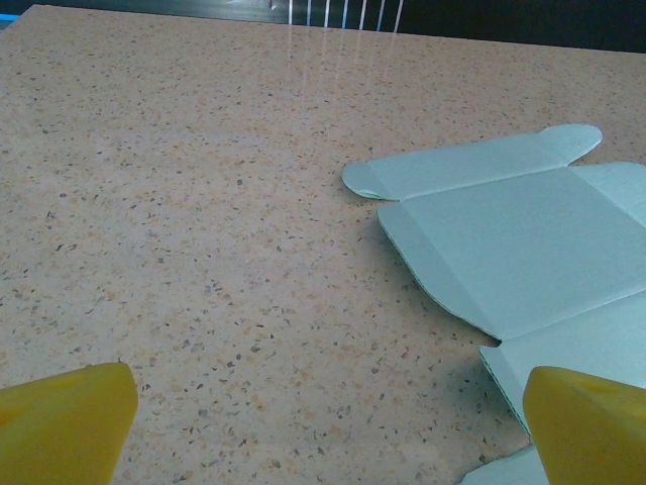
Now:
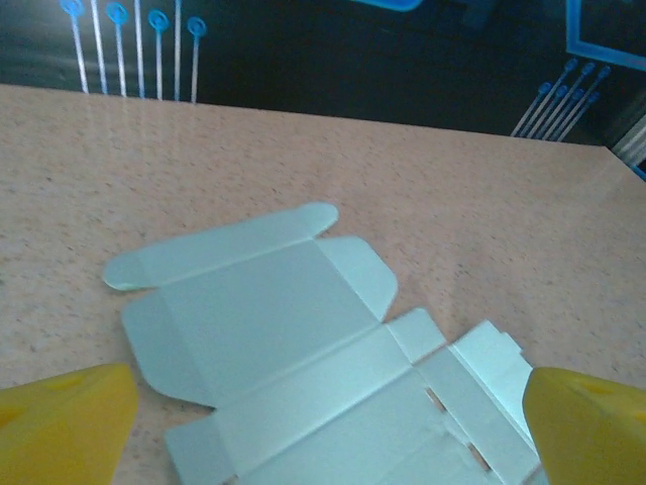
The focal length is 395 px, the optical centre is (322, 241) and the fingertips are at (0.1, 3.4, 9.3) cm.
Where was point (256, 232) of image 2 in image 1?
[497, 155]
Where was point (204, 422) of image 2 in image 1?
[496, 353]
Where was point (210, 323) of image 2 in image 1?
[468, 244]
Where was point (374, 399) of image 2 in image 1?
out of view
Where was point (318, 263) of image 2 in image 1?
[584, 193]
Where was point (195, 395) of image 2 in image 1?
[475, 319]
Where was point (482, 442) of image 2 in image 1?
out of view
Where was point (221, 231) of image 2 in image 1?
[456, 150]
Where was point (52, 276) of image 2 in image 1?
[287, 180]
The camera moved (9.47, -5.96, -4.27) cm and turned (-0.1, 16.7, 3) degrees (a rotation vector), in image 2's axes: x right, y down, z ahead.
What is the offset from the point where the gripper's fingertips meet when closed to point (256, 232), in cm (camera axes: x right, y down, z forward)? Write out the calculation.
In image 1: (497, 155)
Lens distortion: small
With the camera's turn undone = (497, 155) rotated by (0.1, -16.7, -3) degrees = (368, 155)
Parallax in x = 368 - 256 = 112 px
Pixels from centre = 368 - 322 = 46 px
Depth = (focal length * move right - pixels from centre * move ahead) / parallax = (395 * 9.47 - 46 * (-4.27)) / 112 = (3740.65 - (-196.42)) / 112 = 3937.07 / 112 = 35.2 cm
Right of the camera = (x - centre x) * depth / focal length = (256 - 322) * 35.2 / 395 = -5.9 cm
Down from the camera = (y - centre y) * depth / focal length = (232 - 241) * 35.2 / 395 = -0.8 cm
Offset = (right, down, depth) - fingertips = (-5.9, -0.8, 35.2) - (0.1, 3.4, 9.3) = (-6.0, -4.2, 25.9) cm
Between the fingers? no
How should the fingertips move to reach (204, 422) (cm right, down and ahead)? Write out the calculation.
In image 1: (496, 353)
Lens distortion: small
With the camera's turn undone = (496, 353) rotated by (0.1, -16.7, -3) degrees = (376, 338)
Parallax in x = 376 - 204 = 172 px
Pixels from centre = 376 - 322 = 54 px
Depth = (focal length * move right - pixels from centre * move ahead) / parallax = (395 * 9.47 - 54 * (-4.27)) / 172 = (3740.65 - (-230.58)) / 172 = 3971.23 / 172 = 23.1 cm
Right of the camera: about -7.0 cm
Down from the camera: about 10.7 cm
Offset = (right, down, depth) - fingertips = (-7.0, 10.7, 23.1) - (0.1, 3.4, 9.3) = (-7.1, 7.3, 13.8) cm
Between the fingers? no
